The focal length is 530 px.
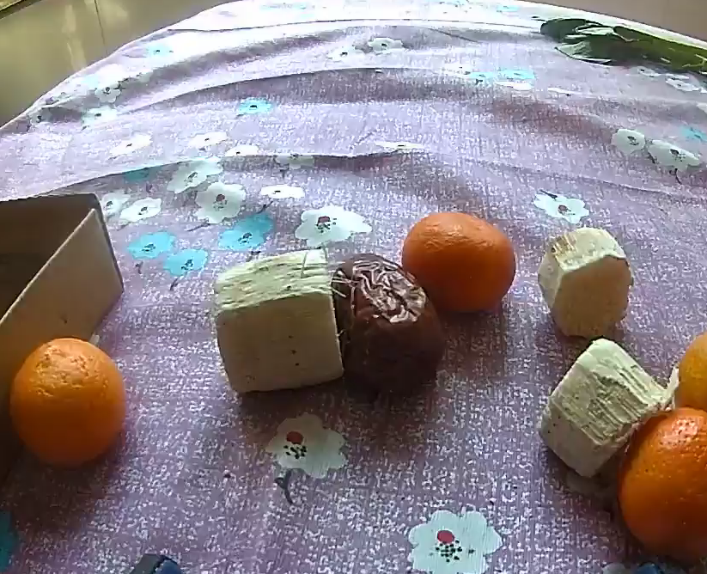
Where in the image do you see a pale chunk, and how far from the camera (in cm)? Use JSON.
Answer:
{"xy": [277, 321], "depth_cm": 12.8}

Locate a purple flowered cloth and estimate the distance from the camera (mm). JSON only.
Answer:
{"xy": [377, 503], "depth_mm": 116}

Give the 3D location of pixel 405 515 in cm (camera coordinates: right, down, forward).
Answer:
(1.1, 5.2, 11.3)

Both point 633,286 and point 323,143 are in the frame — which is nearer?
point 633,286

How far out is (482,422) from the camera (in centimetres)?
13.1

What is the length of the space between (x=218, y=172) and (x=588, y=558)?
0.21m

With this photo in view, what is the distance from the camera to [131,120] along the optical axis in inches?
13.09

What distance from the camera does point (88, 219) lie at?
0.531 ft

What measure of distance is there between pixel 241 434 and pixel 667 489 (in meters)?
0.10

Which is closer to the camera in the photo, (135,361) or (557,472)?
(557,472)

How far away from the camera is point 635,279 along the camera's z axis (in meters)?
0.17

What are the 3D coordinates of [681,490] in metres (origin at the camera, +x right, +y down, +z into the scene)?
(0.067, 0.039, 0.086)

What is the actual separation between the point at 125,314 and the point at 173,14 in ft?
4.51

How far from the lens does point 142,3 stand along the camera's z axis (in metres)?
1.23

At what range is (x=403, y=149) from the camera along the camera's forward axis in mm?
237

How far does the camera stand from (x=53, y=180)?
0.28m

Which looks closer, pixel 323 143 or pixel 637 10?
pixel 323 143

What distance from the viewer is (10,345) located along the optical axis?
0.436ft

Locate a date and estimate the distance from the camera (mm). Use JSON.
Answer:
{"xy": [387, 334], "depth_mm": 129}

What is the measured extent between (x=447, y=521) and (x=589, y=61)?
1.311 ft
